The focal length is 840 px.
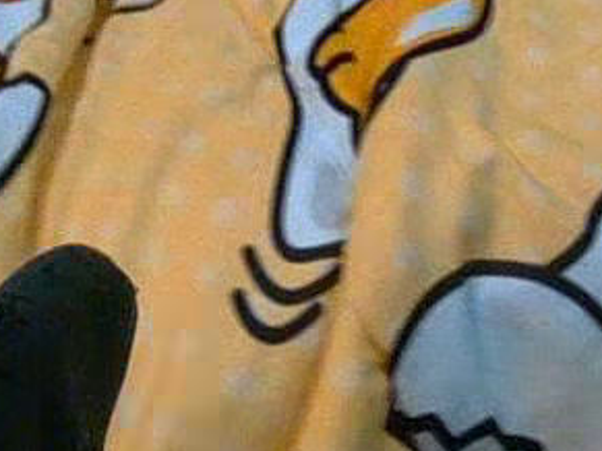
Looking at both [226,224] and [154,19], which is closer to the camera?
[226,224]

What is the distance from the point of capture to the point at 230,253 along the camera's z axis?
0.311 metres

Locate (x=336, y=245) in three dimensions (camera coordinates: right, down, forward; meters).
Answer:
(0.013, 0.007, 0.305)

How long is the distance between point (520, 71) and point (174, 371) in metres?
0.184

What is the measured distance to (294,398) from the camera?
28.5 cm

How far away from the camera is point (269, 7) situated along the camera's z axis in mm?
420

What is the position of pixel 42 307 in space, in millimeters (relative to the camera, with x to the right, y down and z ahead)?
(-26, 8, 85)

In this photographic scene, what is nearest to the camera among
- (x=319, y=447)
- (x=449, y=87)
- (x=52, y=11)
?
(x=319, y=447)

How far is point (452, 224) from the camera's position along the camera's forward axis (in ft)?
0.978

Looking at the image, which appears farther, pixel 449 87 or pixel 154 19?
pixel 154 19

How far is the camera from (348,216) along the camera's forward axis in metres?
0.310

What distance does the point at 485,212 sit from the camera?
30.1 centimetres

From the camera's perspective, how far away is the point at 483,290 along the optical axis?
0.958 feet

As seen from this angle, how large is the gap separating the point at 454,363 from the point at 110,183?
0.520ft

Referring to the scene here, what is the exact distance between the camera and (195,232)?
32.1cm

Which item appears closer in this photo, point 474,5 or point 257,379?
point 257,379

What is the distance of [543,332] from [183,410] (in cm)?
12.7

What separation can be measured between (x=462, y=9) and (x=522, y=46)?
32mm

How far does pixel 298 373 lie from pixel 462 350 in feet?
0.187

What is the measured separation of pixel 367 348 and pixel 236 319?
47 millimetres

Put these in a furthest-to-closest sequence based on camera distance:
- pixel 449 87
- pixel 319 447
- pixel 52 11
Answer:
pixel 52 11 → pixel 449 87 → pixel 319 447

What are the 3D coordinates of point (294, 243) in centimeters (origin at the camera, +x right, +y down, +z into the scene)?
(-0.2, 0.6, 30.8)

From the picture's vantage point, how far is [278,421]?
28.4 centimetres
